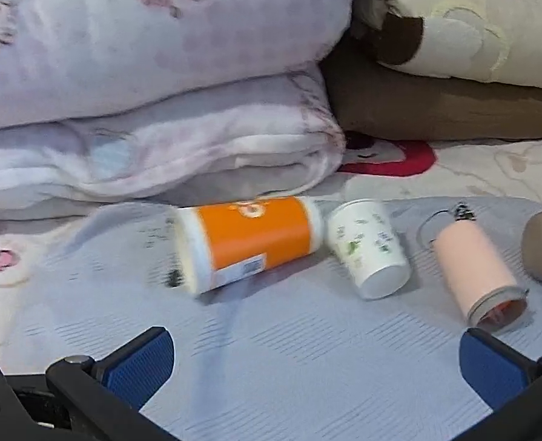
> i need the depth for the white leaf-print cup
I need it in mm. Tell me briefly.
Somewhere near 409 mm.
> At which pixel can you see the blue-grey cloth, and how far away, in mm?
(320, 355), 385 mm
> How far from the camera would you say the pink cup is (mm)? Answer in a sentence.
The pink cup sits about 380 mm away.
